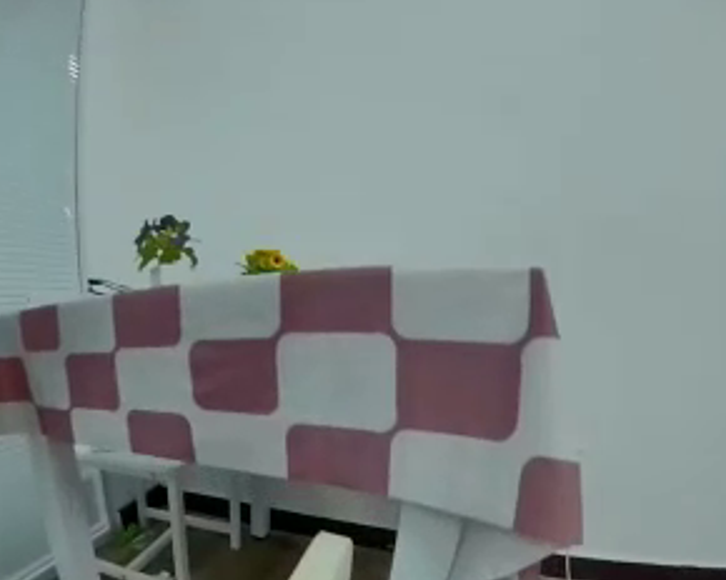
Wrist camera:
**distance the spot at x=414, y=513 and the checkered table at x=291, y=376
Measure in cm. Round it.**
Best guess: 14 cm.

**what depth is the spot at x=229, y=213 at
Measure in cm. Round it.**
Somewhere near 116 cm.

